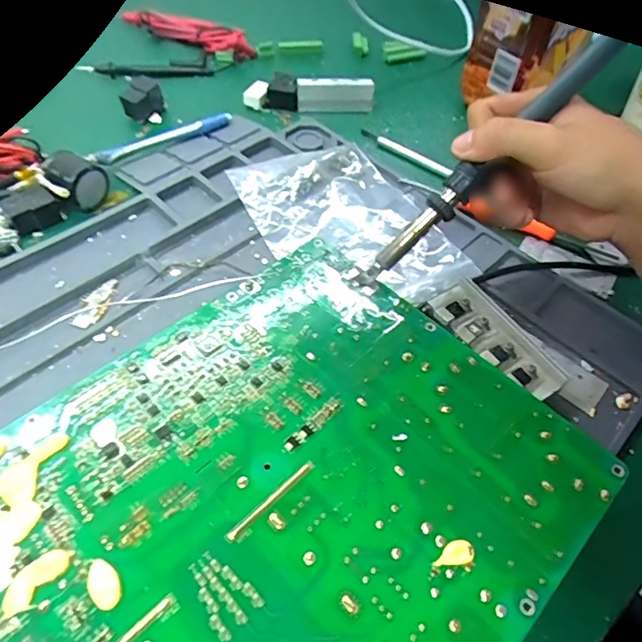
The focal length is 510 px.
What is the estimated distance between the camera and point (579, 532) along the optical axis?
0.723 feet

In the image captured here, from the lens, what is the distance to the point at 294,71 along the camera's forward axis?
536mm

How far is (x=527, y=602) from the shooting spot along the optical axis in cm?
20.3

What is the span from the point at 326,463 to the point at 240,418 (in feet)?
0.15

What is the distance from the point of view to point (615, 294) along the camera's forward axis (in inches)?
13.83

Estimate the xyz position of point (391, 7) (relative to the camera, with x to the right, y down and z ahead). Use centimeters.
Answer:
(11.6, -51.7, 83.2)

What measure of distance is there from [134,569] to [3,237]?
0.27 metres

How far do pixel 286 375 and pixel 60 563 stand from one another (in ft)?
0.41

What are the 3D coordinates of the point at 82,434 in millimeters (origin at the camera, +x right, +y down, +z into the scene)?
(-111, 53, 239)

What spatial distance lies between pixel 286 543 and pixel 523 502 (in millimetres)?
108

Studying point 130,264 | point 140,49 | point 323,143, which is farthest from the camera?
point 140,49

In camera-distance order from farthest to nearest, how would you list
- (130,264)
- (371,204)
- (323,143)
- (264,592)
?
1. (323,143)
2. (371,204)
3. (130,264)
4. (264,592)

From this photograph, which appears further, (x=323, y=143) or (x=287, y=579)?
(x=323, y=143)

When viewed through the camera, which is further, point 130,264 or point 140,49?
point 140,49

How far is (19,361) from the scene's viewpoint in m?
0.30

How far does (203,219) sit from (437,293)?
180mm

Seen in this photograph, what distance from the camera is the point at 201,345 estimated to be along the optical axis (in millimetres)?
274

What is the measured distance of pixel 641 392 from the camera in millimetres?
301

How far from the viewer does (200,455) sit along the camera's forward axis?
23.6cm

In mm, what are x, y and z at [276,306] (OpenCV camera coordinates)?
(-26, -9, 294)

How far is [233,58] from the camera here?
524 millimetres

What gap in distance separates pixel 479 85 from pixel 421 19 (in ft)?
1.25

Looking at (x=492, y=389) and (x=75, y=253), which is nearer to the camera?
(x=492, y=389)
